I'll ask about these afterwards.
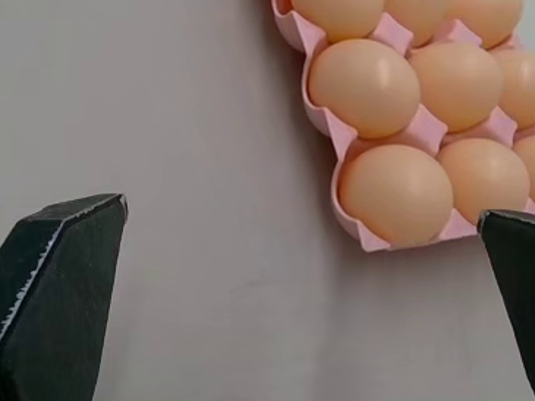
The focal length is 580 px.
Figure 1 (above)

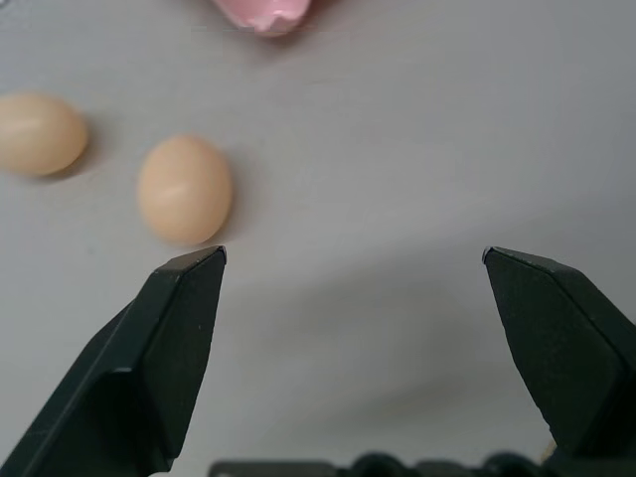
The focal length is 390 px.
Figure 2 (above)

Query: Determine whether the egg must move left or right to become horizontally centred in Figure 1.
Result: Left
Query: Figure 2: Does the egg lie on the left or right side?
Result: Left
